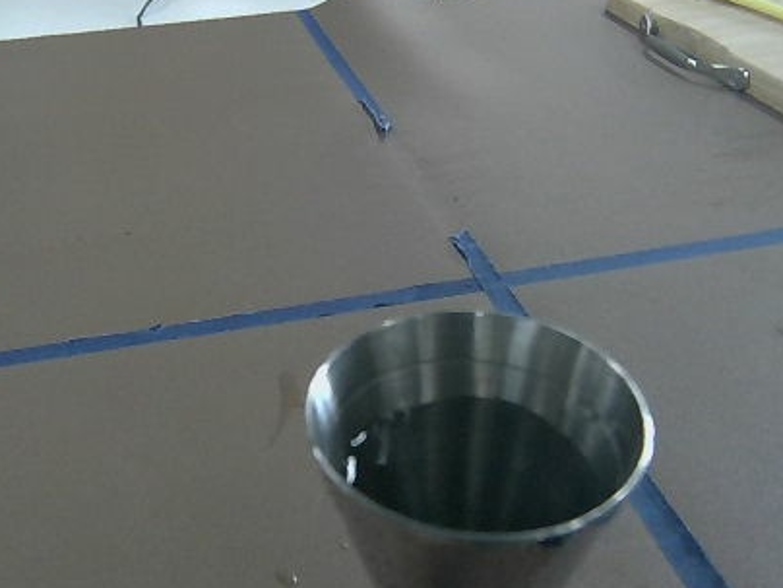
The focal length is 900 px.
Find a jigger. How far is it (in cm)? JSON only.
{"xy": [477, 437], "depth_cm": 14.5}
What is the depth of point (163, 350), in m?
0.335
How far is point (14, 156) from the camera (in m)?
0.491
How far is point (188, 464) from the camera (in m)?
0.283
